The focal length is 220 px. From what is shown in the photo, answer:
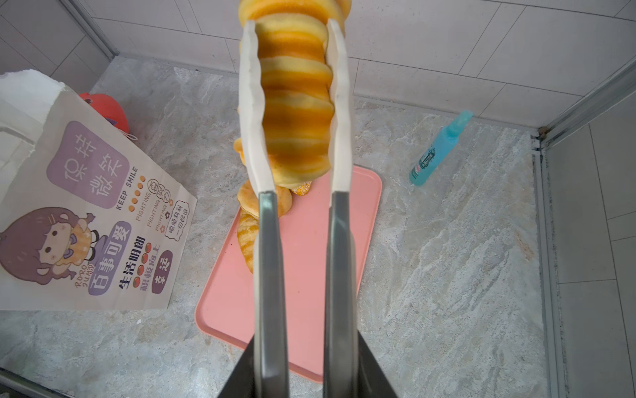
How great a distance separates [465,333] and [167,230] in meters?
0.551

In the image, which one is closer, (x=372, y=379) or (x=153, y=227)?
(x=372, y=379)

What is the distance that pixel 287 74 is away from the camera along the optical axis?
102 mm

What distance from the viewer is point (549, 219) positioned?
1.486 feet

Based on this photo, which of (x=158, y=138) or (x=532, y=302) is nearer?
(x=532, y=302)

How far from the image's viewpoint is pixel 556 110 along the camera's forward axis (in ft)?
1.579

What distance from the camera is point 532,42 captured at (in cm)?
39.7

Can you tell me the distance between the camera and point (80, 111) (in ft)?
0.826

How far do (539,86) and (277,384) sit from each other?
0.679 m

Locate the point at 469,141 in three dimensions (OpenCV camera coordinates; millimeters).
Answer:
(368, -155, 503)

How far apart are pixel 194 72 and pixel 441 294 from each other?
0.772m

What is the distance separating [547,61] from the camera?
0.413 m

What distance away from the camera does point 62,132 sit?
0.235 m

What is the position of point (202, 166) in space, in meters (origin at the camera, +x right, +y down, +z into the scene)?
(-0.239, -0.105, 0.515)

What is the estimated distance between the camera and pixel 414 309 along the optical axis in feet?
1.302

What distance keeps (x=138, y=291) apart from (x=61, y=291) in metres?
0.113

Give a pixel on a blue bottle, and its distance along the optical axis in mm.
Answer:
(441, 148), 372 mm

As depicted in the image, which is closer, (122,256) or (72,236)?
(72,236)
